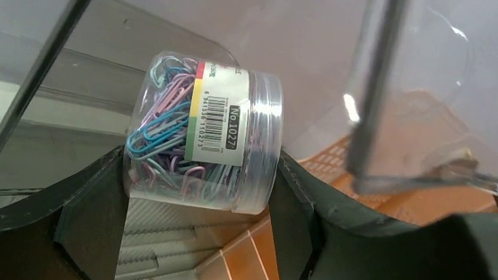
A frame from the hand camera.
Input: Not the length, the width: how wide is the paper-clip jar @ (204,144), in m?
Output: 0.054 metres
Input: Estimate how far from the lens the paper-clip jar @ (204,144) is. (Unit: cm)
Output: 12.3 centimetres
